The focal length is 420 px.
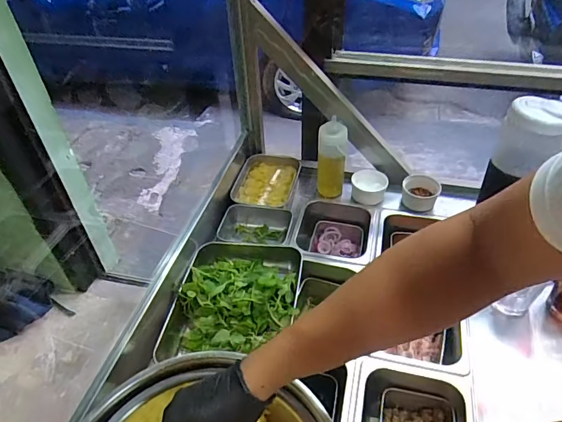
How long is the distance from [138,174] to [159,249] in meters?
0.748

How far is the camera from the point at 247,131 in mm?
940

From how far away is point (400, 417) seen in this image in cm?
64.7

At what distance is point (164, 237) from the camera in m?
2.244

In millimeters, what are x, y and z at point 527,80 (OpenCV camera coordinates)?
(467, -246, 788)

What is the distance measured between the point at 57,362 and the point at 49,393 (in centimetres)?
10.1

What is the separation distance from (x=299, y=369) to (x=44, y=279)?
1.538m

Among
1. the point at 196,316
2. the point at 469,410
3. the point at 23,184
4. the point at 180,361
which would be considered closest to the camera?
the point at 180,361

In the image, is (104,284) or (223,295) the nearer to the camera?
(223,295)

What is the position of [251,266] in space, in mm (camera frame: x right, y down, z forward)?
(-53, 99, 738)

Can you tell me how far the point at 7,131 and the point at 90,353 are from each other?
0.836 meters

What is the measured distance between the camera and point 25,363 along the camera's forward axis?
150.4cm

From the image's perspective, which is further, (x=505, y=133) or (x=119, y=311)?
(x=119, y=311)

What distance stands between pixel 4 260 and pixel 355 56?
1.442 m

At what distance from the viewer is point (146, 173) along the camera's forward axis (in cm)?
272.5

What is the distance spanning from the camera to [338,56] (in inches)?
33.94

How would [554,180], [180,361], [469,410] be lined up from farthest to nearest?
[469,410], [180,361], [554,180]

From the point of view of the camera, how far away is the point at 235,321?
2.160 feet

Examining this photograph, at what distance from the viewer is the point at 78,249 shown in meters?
1.644

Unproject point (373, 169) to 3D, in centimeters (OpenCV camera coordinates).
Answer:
(20.2, -8.9, 90.9)

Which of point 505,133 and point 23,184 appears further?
point 23,184

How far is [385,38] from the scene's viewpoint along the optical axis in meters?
2.487

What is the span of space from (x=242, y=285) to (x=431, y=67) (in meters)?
0.577
